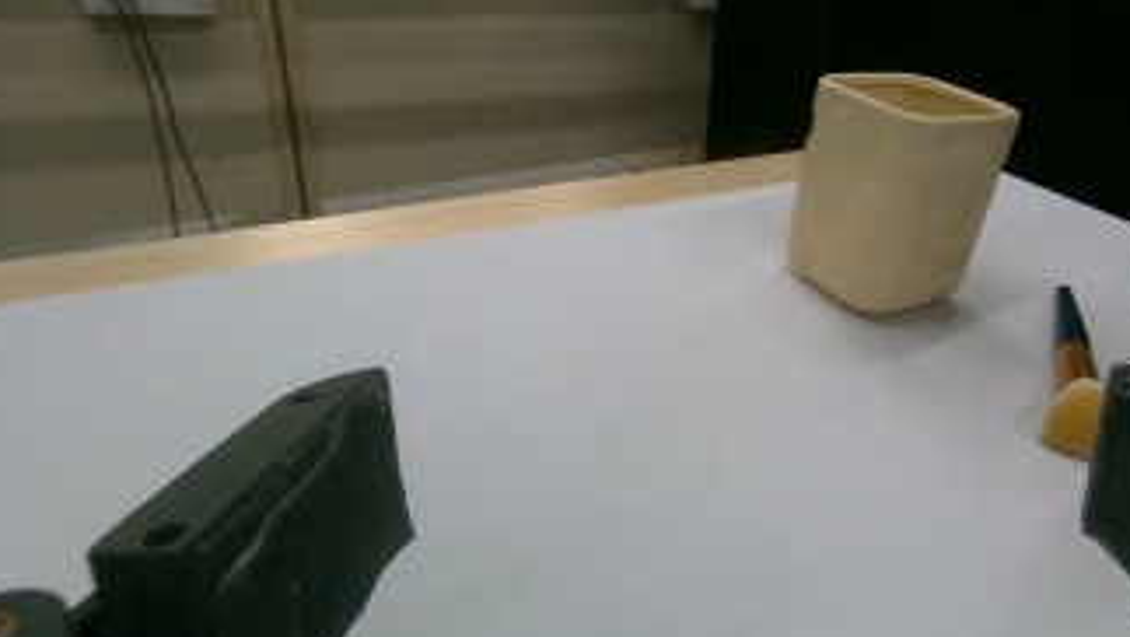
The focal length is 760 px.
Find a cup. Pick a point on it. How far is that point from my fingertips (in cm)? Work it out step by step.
Where the fingertips would meet: pixel (730, 401), depth ≈ 11.4 cm
Cup: pixel (907, 141), depth ≈ 34.8 cm
Ahead = object depth − fingertip depth = 34.8 − 11.4 = 23.4 cm
Right of the fingertips ≈ 10.2 cm
Down from the fingertips ≈ -10.4 cm
Straight-line distance = √(ahead² + right² + down²) = √(23.4² + 10.2² + (-10.4)²) = 27.6 cm
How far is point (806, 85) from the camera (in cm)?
142.9
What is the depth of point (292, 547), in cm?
7.1
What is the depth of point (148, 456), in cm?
26.1
